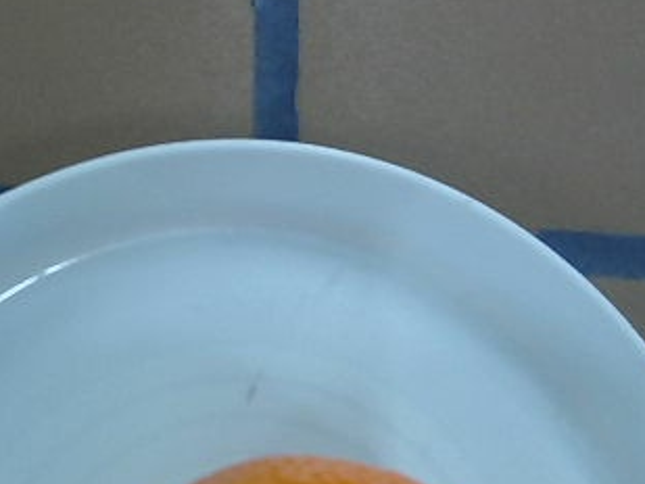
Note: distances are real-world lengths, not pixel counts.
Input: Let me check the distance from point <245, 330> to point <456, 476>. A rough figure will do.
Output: Approximately 5cm
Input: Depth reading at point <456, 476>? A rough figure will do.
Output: Approximately 19cm
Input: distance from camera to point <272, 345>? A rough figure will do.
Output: Approximately 19cm
